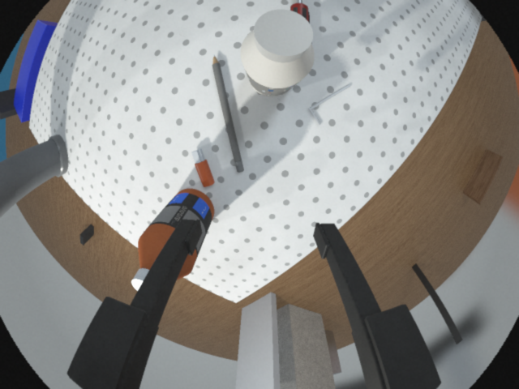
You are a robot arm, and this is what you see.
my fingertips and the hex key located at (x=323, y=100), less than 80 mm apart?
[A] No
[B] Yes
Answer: [A] No
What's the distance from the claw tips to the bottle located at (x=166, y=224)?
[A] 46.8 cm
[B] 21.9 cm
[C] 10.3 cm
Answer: [C] 10.3 cm
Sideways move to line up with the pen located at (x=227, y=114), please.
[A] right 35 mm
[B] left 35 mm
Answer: [B] left 35 mm
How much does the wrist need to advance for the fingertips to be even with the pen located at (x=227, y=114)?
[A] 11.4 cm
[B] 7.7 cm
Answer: [A] 11.4 cm
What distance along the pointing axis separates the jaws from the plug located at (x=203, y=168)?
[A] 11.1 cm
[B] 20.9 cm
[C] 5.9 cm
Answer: [A] 11.1 cm
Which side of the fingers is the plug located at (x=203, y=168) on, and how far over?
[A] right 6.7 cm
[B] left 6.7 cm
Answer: [B] left 6.7 cm
